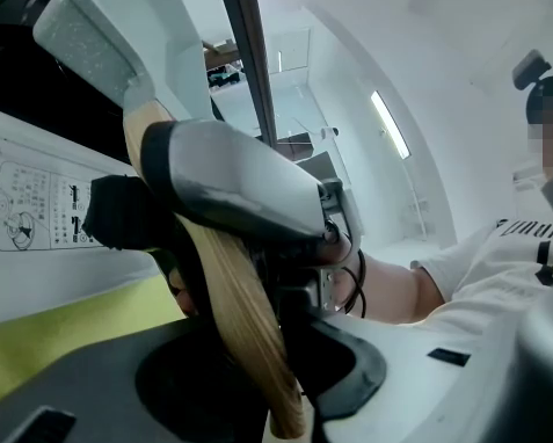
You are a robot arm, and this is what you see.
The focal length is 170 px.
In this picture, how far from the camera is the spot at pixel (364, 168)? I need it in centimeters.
342 cm, roughly.

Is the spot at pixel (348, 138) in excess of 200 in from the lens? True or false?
false

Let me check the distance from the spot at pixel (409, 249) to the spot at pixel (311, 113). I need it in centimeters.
It's about 337 cm.

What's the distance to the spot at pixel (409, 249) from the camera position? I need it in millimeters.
The camera is 2512 mm from the spot at pixel (409, 249).

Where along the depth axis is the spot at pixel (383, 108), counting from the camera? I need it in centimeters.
241 cm from the camera.

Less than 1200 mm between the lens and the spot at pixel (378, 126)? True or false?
false

